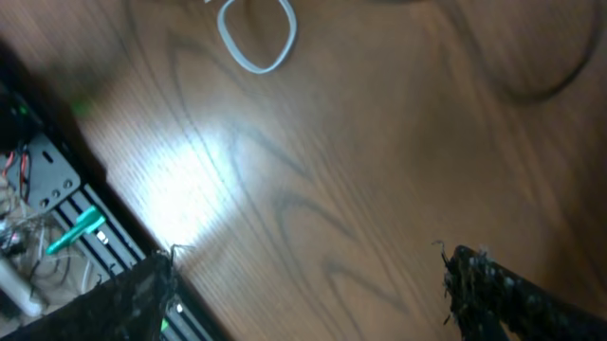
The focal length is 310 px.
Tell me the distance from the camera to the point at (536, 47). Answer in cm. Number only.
30.6

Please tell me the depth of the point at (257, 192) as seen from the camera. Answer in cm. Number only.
34.8

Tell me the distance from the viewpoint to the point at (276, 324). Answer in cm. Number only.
37.5

